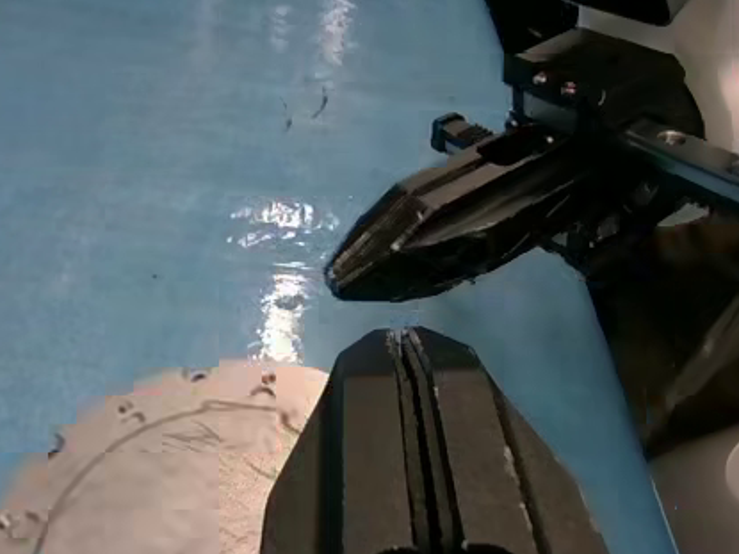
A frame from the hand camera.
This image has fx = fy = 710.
the spot at pixel column 203, row 173 vs the spot at pixel column 479, row 474 closest ... The spot at pixel column 479, row 474.
depth at the spot at pixel column 36, row 408 ... 210 millimetres.
line length the spot at pixel column 191, row 223 to the spot at pixel column 4, row 335 ... 92 millimetres.
range to the spot at pixel column 558, row 545 ... 65 millimetres.
farthest of the spot at pixel column 4, row 335 and the spot at pixel column 682, row 129 ... The spot at pixel column 4, row 335.
spatial distance the spot at pixel column 36, row 408 to the spot at pixel column 479, row 474 ... 181 millimetres.
the spot at pixel column 191, row 223 z distance from camera ... 299 millimetres.
spatial distance the spot at pixel column 682, row 129 to the spot at pixel column 558, row 545 ... 160 millimetres.
